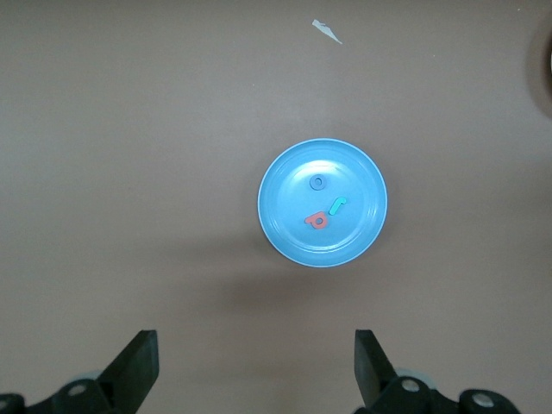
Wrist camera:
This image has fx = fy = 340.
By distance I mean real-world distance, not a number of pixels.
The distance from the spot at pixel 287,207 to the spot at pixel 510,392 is 51.1 centimeters.
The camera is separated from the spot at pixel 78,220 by 52.5 centimeters.
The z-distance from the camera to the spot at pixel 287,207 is 52.5 centimeters.
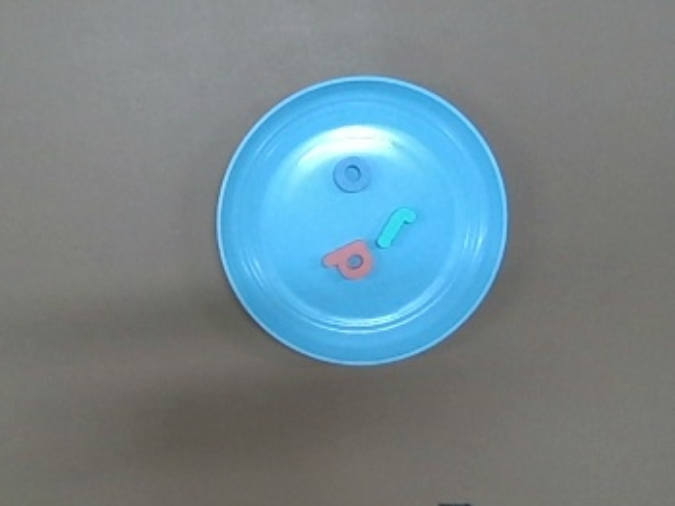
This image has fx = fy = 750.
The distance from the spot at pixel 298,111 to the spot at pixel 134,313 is 18.4 centimeters.
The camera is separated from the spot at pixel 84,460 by 53.6 centimeters.
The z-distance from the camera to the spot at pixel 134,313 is 52.5 centimeters.
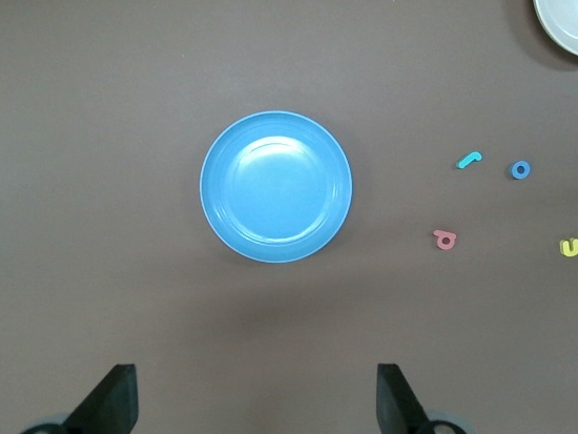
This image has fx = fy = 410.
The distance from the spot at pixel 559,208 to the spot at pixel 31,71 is 73.7 centimeters.
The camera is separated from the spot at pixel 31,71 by 51.9 centimeters.
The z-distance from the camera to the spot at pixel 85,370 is 57.9 centimeters.
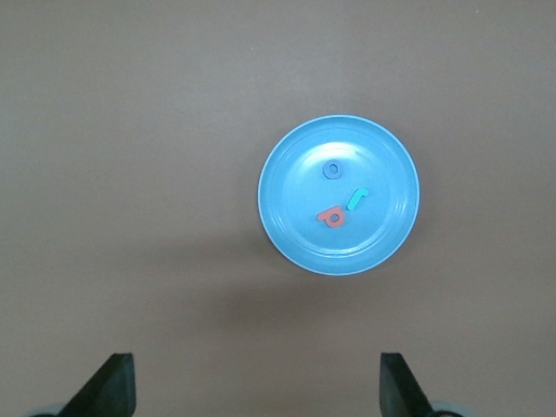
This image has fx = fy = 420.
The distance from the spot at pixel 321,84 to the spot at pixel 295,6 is 9.7 centimeters.
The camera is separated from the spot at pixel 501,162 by 52.7 centimeters.
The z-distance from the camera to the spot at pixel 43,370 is 55.8 centimeters.
